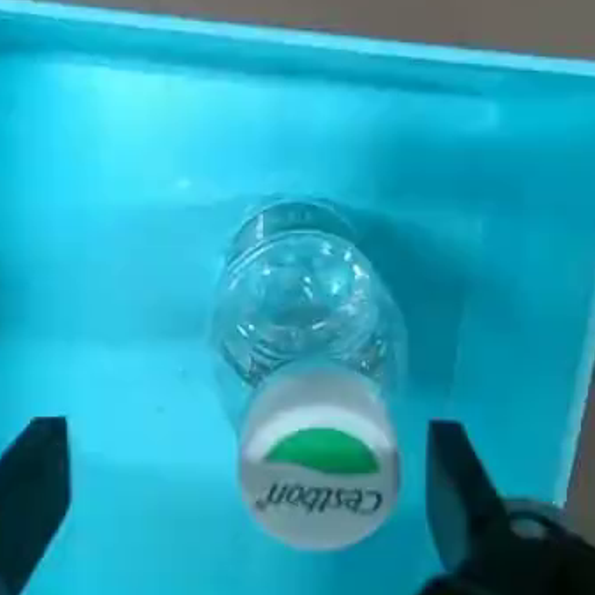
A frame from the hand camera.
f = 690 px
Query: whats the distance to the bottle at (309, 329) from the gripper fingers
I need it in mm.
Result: 33 millimeters
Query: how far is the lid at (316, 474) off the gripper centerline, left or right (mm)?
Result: Right 14 millimeters
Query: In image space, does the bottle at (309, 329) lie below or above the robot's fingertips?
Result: Above
